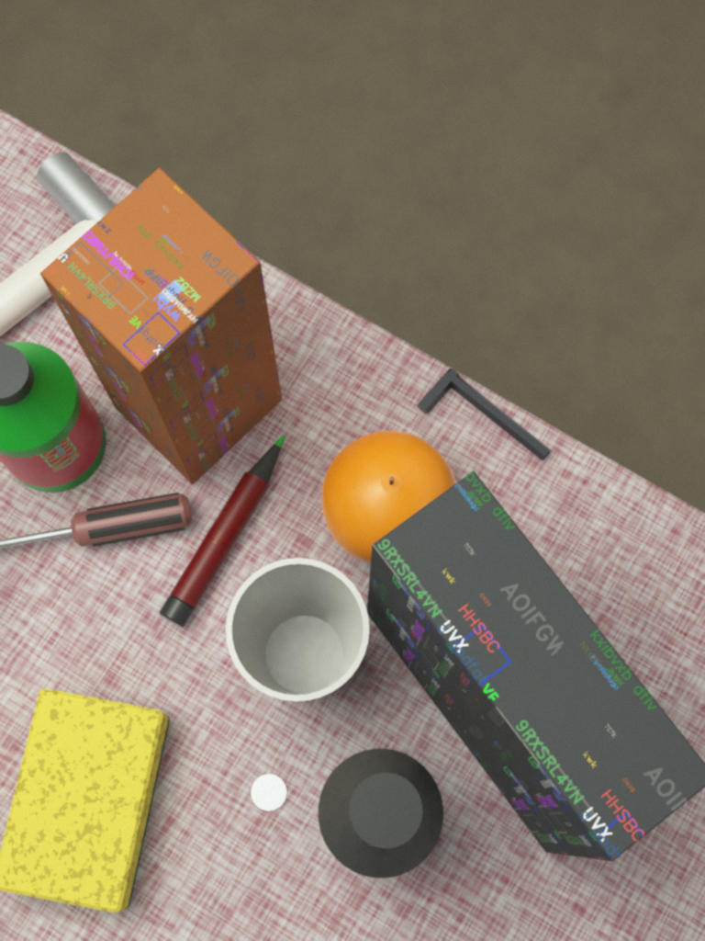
Does the bottle at (380,813) or the marker at (220,538) sit farther from the camera?
the marker
At what distance from the camera does the sponge at (83,800) appear?
0.738 meters
How distant is the marker at (220,538) from the bottle at (380,813)?
0.281 meters
I'm trying to figure out if the spot at (531,289) or the spot at (97,195) is closer to the camera. Which?
the spot at (97,195)
Determine whether the spot at (89,153) or the hex key at (485,408) is closer to the camera.
the hex key at (485,408)
What is the Euclidean distance between the spot at (531,289) and the sponge at (83,800)?
1.023 meters
